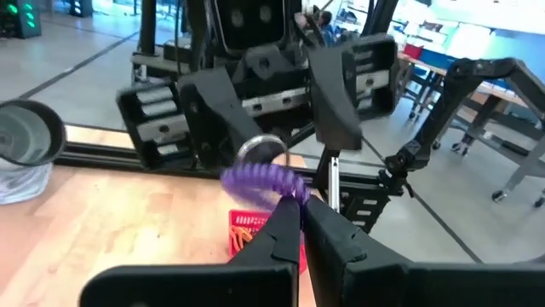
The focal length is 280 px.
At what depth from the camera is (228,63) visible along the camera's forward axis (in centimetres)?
19.0

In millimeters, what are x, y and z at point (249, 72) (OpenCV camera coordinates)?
(-17, -57, 187)

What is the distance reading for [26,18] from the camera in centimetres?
373.2

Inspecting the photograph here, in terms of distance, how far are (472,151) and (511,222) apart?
1.753 meters

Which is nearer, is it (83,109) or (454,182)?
(83,109)

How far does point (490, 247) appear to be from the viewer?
208.8 centimetres

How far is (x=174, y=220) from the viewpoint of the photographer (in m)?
0.546

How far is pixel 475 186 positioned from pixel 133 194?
3.474m

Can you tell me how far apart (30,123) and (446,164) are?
12.631ft

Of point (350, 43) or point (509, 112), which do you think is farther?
point (509, 112)

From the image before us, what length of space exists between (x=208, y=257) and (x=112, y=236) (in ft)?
0.558

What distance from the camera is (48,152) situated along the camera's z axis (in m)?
0.484

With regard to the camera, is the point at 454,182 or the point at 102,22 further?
the point at 102,22

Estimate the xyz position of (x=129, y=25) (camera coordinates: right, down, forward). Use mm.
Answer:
(-2575, -2341, 4861)

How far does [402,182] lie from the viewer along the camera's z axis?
2.682ft

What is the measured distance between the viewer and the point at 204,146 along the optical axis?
0.176 metres

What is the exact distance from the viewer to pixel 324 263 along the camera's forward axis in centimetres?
7.2
